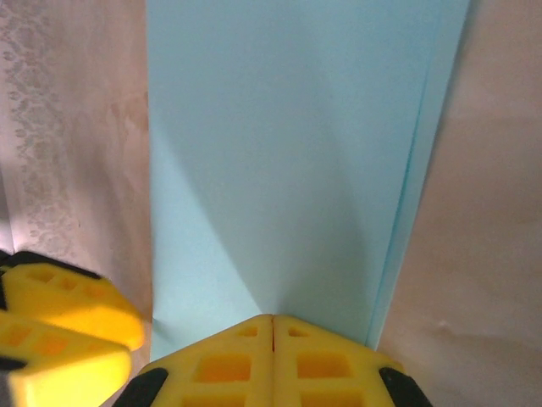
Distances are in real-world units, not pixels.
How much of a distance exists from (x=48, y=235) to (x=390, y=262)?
34.7 centimetres

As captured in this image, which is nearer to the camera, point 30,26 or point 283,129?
point 283,129

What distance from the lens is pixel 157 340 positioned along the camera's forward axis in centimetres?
16.0

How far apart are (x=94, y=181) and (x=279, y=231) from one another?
15.0 cm

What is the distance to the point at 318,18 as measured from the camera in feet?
0.227

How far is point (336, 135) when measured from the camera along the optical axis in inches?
2.79

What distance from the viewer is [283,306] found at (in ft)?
0.302

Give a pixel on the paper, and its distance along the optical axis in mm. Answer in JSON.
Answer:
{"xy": [271, 153], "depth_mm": 85}

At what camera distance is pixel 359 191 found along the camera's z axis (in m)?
0.070

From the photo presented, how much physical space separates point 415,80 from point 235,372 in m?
0.068

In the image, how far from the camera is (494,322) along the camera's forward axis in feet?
0.182

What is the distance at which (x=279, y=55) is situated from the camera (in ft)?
0.256

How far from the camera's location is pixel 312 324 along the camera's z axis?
8.5 cm

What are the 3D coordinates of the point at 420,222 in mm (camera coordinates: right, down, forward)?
(28, 3, 62)

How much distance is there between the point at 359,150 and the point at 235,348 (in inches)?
1.95

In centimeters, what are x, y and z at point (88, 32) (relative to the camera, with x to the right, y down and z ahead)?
(-9.0, -8.6, 16.3)

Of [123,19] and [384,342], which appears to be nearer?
[384,342]

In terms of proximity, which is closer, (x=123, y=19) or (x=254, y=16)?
(x=254, y=16)
